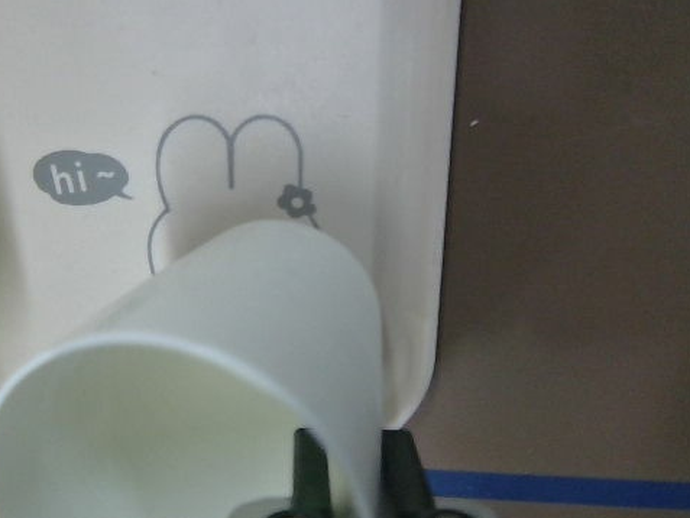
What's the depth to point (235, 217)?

approx. 0.192 m

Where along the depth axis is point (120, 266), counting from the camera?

approx. 0.199 m

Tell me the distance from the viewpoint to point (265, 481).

approx. 0.179 m

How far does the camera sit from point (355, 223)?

approx. 0.190 m

